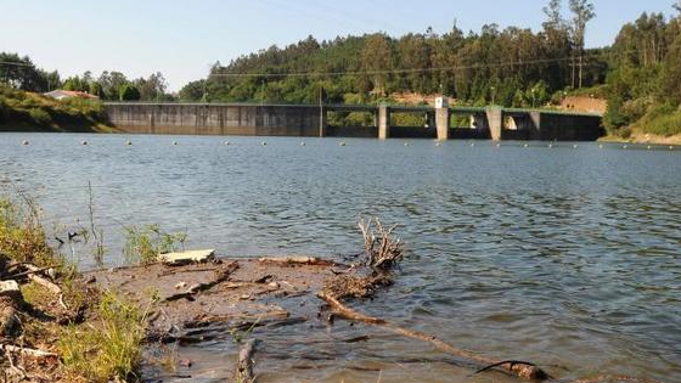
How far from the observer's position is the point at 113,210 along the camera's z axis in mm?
24386

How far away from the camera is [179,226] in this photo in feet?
71.0

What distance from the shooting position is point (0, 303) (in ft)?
29.2

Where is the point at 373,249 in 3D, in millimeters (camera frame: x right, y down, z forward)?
(760, 1337, 16252)

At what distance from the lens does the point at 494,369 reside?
30.7ft

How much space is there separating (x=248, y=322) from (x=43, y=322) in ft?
10.2

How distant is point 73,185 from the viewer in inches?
1289

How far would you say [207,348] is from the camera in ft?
32.5

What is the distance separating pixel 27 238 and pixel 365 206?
16.8 meters

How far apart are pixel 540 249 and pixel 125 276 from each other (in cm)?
1113

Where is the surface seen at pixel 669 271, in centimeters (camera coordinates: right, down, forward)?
(756, 185, 1641)

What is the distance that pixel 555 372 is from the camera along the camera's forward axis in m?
9.42

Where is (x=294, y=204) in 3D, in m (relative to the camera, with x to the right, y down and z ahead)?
(-1.82, 0.55, 28.49)

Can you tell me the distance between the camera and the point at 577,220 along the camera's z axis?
26.2m

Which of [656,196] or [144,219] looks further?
[656,196]

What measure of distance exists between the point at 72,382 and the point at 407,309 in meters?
6.66

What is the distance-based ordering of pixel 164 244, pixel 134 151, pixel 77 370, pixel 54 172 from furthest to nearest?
pixel 134 151 > pixel 54 172 > pixel 164 244 > pixel 77 370

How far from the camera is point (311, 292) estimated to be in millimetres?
13268

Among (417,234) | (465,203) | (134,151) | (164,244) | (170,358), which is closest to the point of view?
(170,358)

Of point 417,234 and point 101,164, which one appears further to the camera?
point 101,164

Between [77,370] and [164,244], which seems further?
[164,244]

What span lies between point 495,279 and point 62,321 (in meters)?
9.18

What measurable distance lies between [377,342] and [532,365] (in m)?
2.35
